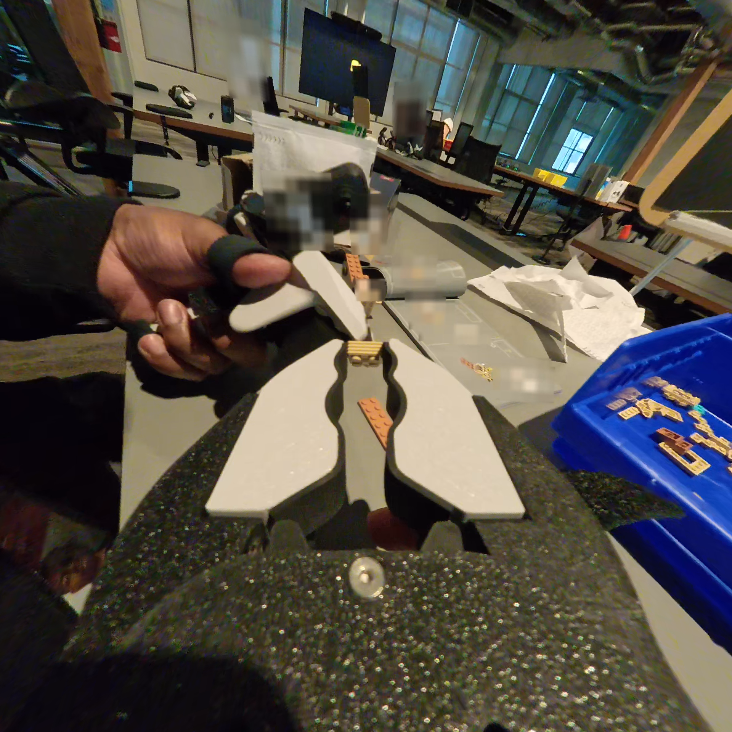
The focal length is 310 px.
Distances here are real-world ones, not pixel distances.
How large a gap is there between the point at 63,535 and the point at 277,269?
0.670 feet

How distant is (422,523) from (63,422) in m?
0.273

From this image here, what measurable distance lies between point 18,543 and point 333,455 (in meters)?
0.203

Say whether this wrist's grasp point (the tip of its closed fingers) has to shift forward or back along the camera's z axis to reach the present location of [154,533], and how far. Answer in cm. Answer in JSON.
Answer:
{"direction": "back", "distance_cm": 8.5}

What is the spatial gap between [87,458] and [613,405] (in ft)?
1.407

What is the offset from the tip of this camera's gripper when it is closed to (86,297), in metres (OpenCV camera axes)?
(-0.175, -0.033, 0.049)

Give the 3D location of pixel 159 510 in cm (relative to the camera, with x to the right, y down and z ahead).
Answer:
(-4.2, 2.9, 6.3)

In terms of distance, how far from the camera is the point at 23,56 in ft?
8.386

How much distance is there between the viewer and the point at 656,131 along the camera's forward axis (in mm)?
4891

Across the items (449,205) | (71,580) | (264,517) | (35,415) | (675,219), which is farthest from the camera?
(449,205)

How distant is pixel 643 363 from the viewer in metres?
0.243

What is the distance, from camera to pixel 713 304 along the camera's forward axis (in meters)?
1.215

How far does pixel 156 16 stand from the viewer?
15.353 ft

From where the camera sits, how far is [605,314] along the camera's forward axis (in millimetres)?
417

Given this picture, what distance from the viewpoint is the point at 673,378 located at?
36.4cm

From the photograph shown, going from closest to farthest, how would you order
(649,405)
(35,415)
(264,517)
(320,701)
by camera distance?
(320,701), (264,517), (35,415), (649,405)

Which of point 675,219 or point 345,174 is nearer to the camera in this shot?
point 345,174

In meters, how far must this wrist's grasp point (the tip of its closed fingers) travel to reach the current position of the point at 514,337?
0.315

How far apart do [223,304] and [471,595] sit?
0.184 metres

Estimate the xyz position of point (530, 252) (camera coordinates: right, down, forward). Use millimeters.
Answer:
(2201, -1526, 4118)

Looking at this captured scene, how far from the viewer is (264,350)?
197mm

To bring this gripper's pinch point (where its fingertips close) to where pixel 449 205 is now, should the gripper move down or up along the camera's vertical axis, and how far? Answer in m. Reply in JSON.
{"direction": "up", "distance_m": 1.489}

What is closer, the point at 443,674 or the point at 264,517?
the point at 443,674

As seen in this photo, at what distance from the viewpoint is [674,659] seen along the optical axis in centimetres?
15.9

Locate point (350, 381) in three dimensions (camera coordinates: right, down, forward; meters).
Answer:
(-0.014, 0.014, 0.263)

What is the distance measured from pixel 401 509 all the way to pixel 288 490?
2.8cm
